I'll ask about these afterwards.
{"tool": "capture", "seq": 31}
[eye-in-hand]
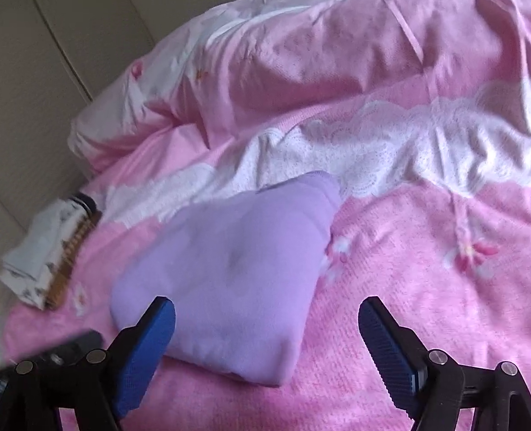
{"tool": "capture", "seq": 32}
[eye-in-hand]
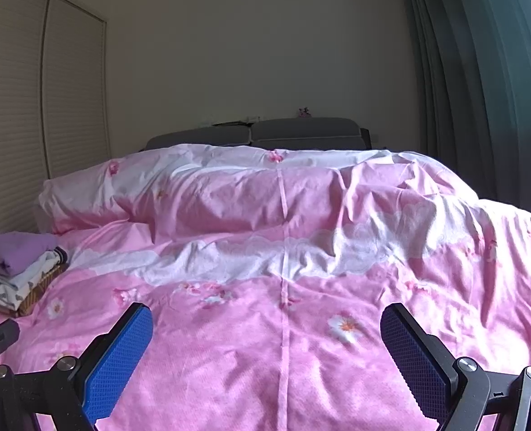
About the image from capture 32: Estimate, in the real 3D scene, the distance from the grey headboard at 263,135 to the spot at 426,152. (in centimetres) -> 154.2 cm.
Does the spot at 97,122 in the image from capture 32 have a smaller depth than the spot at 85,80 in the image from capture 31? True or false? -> False.
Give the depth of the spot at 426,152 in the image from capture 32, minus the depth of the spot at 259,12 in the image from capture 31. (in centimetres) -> 181.8 cm.
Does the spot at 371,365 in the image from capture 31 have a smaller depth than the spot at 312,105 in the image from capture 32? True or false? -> True.
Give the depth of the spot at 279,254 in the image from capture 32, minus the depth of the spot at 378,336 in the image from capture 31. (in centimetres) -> 52.1 cm.
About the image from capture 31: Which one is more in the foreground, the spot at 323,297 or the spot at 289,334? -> The spot at 289,334.
